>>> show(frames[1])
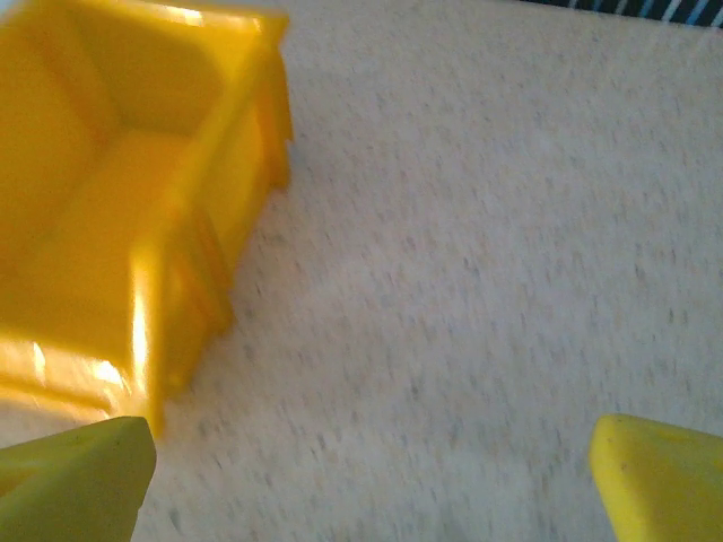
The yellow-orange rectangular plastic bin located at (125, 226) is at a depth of 0.225 meters.
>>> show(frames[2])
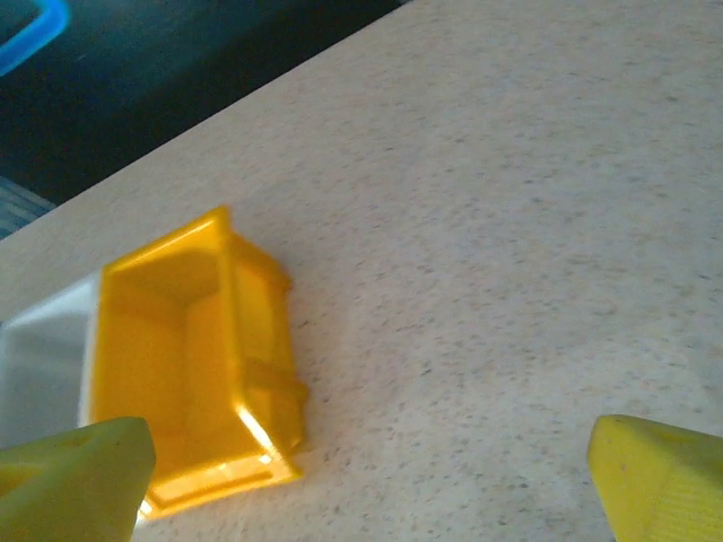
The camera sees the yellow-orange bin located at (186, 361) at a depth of 0.364 meters.
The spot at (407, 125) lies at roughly 0.364 meters from the camera.
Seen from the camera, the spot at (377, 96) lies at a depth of 0.391 meters.
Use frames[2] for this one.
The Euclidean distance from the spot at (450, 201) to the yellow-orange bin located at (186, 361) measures 0.247 meters.
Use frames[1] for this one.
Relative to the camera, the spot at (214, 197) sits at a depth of 0.164 meters.
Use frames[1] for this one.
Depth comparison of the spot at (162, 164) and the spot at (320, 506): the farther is the spot at (162, 164).
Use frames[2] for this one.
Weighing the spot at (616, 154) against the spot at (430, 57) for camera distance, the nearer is the spot at (616, 154).
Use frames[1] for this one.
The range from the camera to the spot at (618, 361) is 0.196 meters.
